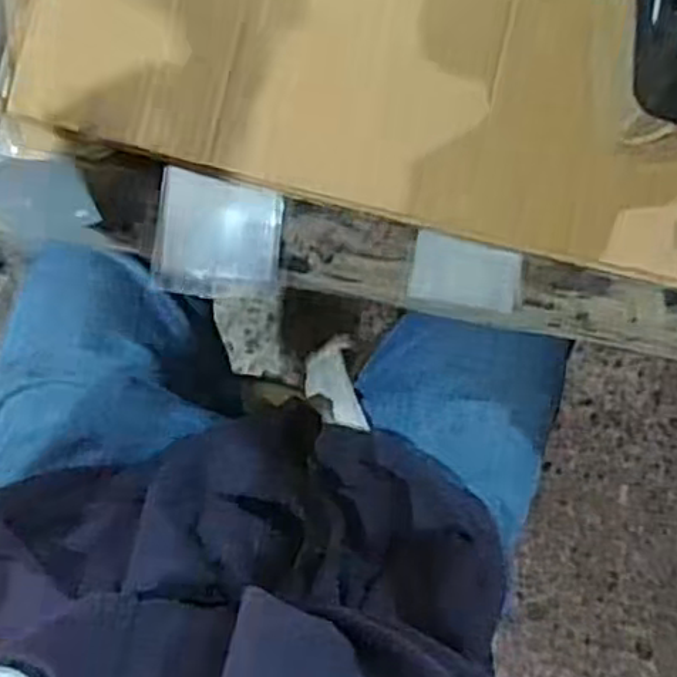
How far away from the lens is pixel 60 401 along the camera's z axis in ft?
1.876

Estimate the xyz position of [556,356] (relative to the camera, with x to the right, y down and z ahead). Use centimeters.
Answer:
(16.6, 1.3, 65.7)

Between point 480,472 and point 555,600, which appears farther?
point 555,600

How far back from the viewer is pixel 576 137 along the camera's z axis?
0.502m

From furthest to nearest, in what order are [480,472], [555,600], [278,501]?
[555,600] → [480,472] → [278,501]

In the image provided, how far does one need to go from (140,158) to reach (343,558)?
259mm

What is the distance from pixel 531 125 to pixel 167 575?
32.7 centimetres

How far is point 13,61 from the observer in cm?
48.5

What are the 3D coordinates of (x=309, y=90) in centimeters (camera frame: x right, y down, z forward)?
(-1.7, -14.4, 50.2)

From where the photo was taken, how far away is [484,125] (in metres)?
0.505

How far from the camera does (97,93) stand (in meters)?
0.485

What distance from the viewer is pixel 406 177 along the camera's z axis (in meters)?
0.507

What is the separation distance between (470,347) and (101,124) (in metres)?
0.306

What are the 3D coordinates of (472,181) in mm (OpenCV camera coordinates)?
(79, -92, 505)

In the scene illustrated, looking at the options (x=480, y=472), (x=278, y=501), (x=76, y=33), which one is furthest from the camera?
(x=480, y=472)

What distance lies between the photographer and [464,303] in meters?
0.521

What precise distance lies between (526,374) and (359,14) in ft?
0.920

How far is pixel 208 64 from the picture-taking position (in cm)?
49.4

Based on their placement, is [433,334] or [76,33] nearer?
[76,33]

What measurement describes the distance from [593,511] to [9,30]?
1.071 meters

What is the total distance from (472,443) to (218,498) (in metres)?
0.191

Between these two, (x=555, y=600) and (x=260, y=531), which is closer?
(x=260, y=531)

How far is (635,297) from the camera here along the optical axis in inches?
20.67
